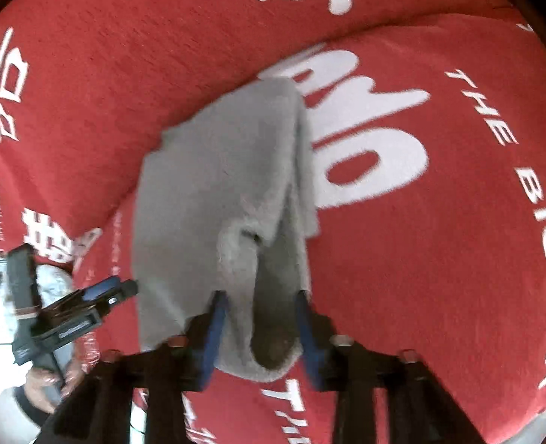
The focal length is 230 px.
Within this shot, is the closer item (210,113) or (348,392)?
(348,392)

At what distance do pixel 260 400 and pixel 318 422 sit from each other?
6.1 centimetres

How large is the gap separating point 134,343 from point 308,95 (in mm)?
461

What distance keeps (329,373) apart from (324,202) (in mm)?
136

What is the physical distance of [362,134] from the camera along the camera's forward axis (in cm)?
17.6

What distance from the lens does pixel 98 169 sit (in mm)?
297

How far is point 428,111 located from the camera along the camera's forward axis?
151 millimetres

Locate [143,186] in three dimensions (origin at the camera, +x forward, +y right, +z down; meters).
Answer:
(0.263, -0.165, -0.048)

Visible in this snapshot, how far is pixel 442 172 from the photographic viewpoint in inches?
5.44

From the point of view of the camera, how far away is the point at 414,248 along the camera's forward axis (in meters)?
0.139

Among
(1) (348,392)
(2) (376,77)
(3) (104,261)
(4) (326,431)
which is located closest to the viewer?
(1) (348,392)

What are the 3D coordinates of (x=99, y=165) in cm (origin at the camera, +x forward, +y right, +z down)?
(29.0, -27.7, -9.7)

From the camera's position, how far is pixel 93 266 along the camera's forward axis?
50.5 cm

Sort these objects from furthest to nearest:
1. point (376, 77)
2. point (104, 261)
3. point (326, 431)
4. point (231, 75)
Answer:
point (104, 261)
point (231, 75)
point (376, 77)
point (326, 431)

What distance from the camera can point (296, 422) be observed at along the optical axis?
14.9cm

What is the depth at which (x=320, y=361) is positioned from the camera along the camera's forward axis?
69 mm

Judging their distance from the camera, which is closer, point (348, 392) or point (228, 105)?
point (348, 392)

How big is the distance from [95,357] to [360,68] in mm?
897

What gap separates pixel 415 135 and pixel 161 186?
0.258m

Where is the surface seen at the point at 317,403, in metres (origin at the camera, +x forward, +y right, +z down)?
(0.143, 0.039, 0.145)

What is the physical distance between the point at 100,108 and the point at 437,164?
358 millimetres

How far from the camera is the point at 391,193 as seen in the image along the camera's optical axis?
6.10 inches
